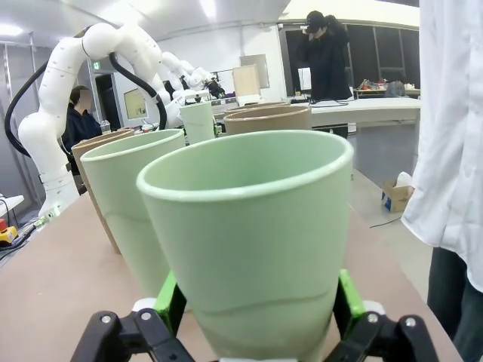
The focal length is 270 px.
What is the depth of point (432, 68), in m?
0.381
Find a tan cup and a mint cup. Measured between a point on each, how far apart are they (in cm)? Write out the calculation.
Tan cup: at (282, 117), depth ≈ 22.4 cm
Mint cup: at (249, 207), depth ≈ 6.4 cm
Offset in the image plane ≈ 7.5 cm
Depth offset = 22.4 - 6.4 = 16.0 cm
Straight-line distance = √(offset in the image plane² + depth offset²) = √(7.5² + 16.0²) = 17.7 cm
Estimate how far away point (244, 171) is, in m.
0.133
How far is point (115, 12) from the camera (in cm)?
333.0
